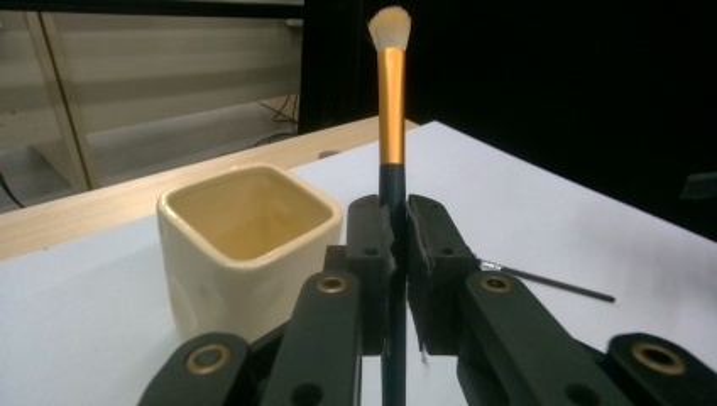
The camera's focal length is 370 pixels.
quick q: the makeup brush near (389, 109) farther from cam than the cup near (244, 246)?
=> no
distance from camera to the spot at pixel (43, 351), in metres?
=> 0.227 m
What's the camera's distance to the spot at pixel (117, 323), in metres?
=> 0.250 m
What distance is there between the spot at pixel (117, 323) and the makeup brush near (389, 109), in metres?
=> 0.258 m
